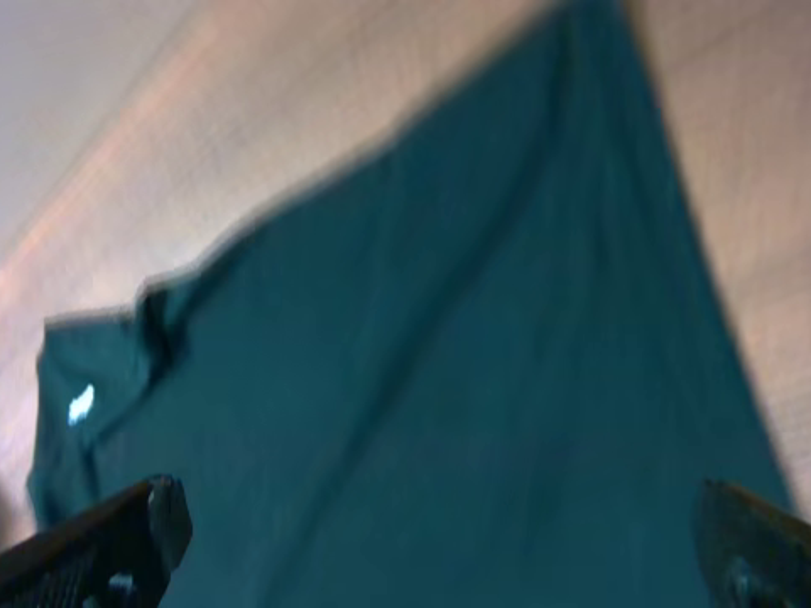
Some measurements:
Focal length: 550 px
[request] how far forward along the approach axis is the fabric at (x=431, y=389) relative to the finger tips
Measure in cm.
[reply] 18.9 cm.
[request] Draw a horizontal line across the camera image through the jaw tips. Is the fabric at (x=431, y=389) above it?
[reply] Yes.
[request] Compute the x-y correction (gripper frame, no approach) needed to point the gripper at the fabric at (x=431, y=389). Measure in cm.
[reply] 0.6 cm left, then 10.1 cm down.
